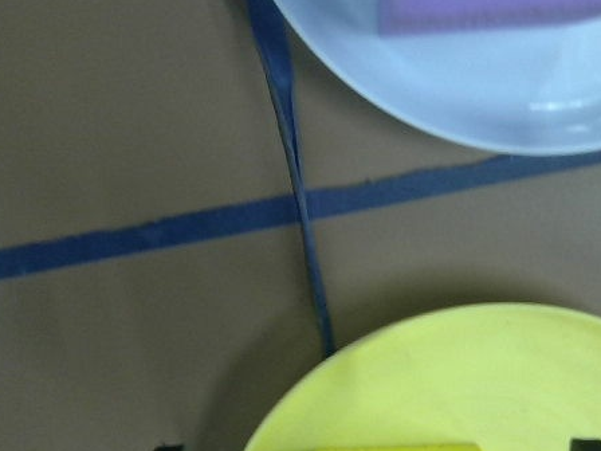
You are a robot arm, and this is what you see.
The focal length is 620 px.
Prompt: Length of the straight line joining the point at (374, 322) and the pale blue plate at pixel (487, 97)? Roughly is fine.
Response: 87 millimeters

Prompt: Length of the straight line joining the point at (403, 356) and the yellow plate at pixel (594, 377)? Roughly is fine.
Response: 71 millimeters

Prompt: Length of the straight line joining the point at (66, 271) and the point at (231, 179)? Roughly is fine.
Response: 67 millimeters

